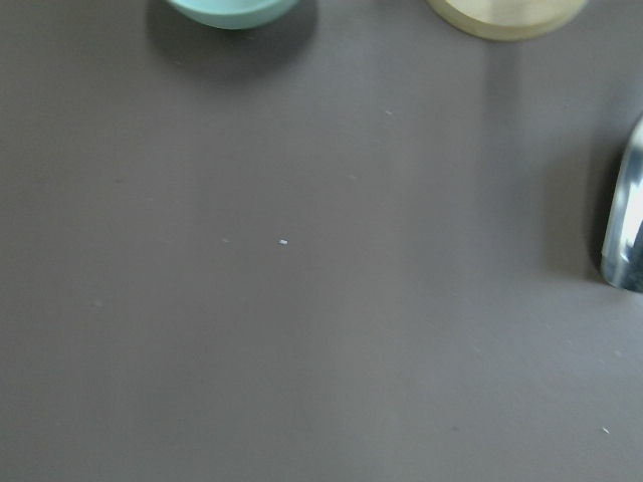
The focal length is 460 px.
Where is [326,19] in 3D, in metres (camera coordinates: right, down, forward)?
(0.003, -0.173, 0.366)

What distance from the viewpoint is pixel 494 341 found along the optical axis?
338 millimetres

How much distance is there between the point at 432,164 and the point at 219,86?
17.5 cm

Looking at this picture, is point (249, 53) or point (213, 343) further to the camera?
point (249, 53)

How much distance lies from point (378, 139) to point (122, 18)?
225mm

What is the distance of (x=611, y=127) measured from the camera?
0.354 meters

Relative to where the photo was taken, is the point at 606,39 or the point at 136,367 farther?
the point at 606,39

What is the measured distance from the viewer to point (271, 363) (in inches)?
13.33

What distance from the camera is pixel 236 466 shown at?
1.086ft

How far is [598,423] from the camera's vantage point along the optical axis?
13.04 inches

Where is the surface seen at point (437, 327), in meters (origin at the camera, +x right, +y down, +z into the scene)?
(0.084, 0.065, 0.340)

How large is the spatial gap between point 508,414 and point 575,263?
0.121 metres

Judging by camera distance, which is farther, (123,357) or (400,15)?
(400,15)

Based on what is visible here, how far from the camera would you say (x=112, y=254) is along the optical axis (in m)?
0.348

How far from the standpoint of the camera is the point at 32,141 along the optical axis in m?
0.358

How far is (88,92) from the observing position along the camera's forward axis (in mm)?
362

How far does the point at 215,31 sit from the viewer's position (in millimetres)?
366

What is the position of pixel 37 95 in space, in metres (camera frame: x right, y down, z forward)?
(-0.223, -0.112, 0.362)

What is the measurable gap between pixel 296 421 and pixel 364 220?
154 mm

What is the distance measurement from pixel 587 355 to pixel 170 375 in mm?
303

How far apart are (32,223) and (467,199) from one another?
32.9cm
